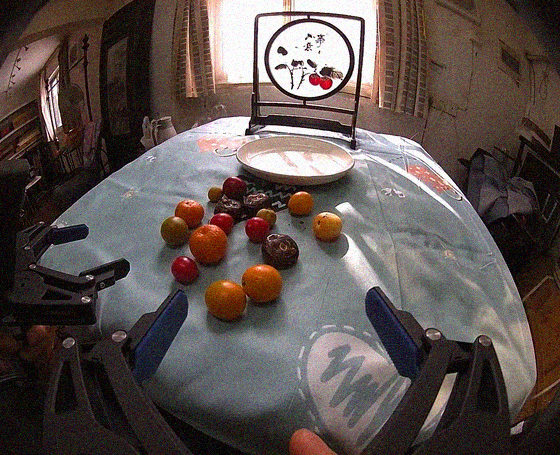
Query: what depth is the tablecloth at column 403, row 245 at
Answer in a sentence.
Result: From where the picture was taken, the tablecloth at column 403, row 245 is about 10.3in away.
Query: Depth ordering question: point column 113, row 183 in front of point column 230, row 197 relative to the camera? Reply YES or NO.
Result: NO
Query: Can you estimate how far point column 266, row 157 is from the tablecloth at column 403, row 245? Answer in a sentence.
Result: Between the tablecloth at column 403, row 245 and point column 266, row 157, the distance is 13.9in.
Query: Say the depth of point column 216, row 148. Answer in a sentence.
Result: Point column 216, row 148 lies at roughly 21.7in from the camera.
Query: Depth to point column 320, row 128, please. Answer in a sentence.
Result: Relative to the camera, point column 320, row 128 sits at a depth of 26.2in.
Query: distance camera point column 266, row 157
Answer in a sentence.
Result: Point column 266, row 157 is at a depth of 19.1in.
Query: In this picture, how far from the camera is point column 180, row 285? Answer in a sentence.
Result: Seen from the camera, point column 180, row 285 lies at a depth of 8.6in.
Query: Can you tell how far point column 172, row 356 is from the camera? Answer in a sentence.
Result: Along the camera's viewing axis, point column 172, row 356 is 5.7in out.
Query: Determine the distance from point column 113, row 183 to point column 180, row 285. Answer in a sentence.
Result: Point column 180, row 285 lies at a distance from point column 113, row 183 of about 15.3in.
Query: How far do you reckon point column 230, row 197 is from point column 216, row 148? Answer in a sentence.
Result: The direct distance between point column 230, row 197 and point column 216, row 148 works out to 10.9in.
